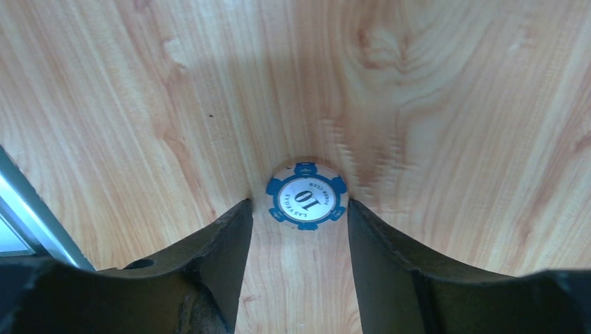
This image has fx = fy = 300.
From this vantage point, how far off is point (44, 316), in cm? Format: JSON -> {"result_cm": 3.2}
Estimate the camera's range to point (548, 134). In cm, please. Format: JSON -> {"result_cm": 12.7}
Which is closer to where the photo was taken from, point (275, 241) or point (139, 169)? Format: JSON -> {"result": "point (139, 169)"}
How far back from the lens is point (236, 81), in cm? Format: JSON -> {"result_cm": 11.6}
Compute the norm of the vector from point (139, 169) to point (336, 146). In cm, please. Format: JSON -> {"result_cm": 9.2}
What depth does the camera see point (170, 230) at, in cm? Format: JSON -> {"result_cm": 16.2}
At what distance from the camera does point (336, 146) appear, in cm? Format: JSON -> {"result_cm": 13.2}
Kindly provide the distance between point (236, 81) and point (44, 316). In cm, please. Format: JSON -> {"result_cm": 9.8}
